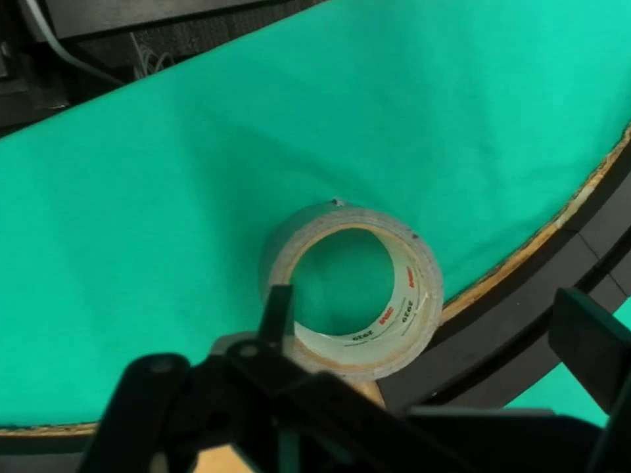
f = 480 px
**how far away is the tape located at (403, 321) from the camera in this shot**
Depth: 11.5 in.

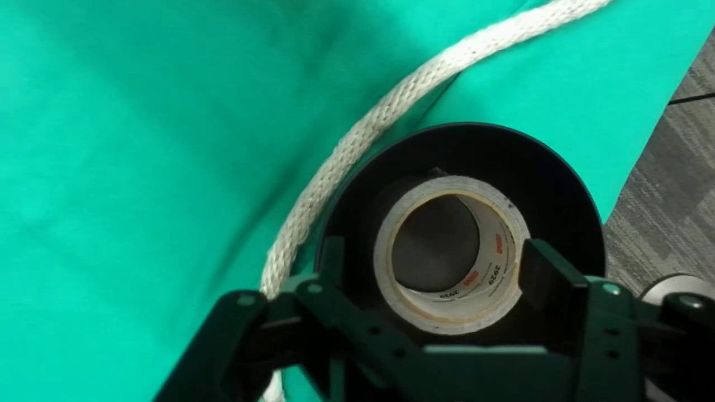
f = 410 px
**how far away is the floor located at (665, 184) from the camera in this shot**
Depth: 50.6 in.

